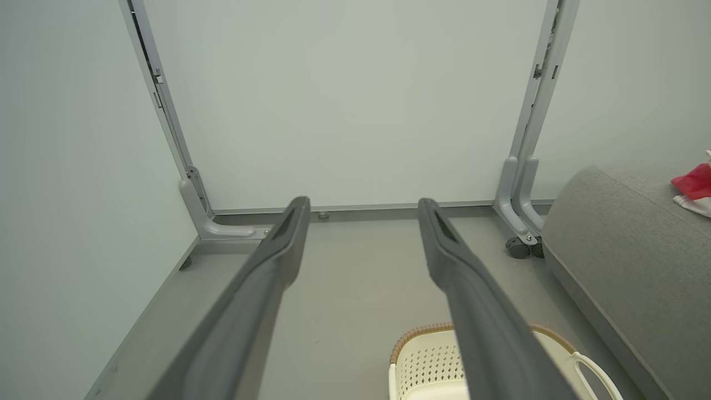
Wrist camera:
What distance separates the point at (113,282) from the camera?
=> 47.4 cm
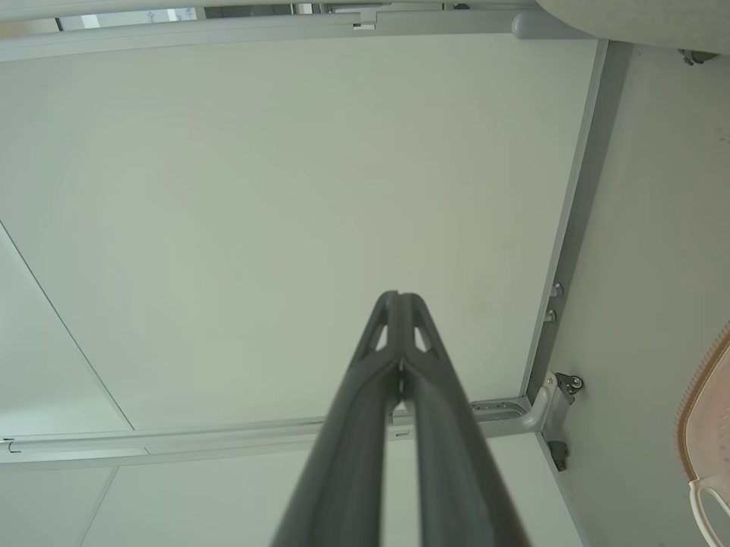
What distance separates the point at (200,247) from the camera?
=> 81.7 cm
